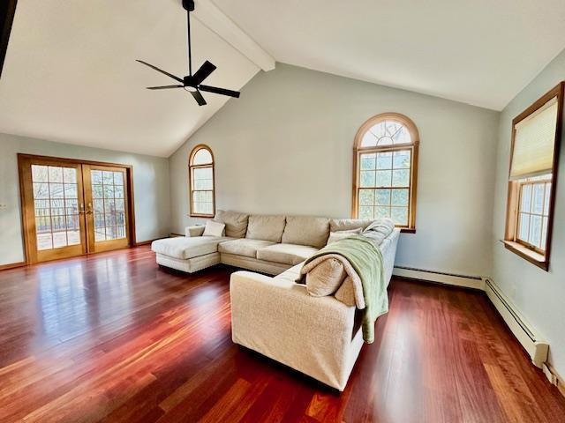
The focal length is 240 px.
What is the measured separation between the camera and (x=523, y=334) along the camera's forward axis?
2033 mm

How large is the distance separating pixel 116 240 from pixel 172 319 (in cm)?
415

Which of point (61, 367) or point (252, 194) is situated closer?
point (61, 367)

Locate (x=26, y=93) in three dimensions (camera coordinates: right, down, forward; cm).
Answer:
(-360, -166, 339)

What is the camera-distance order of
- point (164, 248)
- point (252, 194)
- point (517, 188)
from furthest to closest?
1. point (252, 194)
2. point (164, 248)
3. point (517, 188)

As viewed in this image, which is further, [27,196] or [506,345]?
[27,196]

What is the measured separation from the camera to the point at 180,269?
3.88m

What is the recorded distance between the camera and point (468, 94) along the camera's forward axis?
9.14ft

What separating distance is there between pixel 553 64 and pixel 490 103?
109 cm

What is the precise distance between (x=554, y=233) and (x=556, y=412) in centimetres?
115

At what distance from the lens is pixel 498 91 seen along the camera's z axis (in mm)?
2490

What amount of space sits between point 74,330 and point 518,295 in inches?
167

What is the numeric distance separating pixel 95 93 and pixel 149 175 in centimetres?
259

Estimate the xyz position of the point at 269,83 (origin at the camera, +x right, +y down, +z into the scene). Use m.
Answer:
(-0.24, -2.44, 4.58)

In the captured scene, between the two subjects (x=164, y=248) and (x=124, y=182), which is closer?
(x=164, y=248)

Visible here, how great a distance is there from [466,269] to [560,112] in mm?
2216

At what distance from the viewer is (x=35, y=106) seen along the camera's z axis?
11.9 ft

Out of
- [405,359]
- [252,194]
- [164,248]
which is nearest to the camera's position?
[405,359]

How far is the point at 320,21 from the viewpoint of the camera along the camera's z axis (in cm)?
232

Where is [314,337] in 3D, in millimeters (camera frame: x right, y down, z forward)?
(211, 823, 1576)

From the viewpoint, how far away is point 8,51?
2.80 m

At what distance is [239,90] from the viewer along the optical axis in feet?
16.2

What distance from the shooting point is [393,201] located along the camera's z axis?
371 centimetres
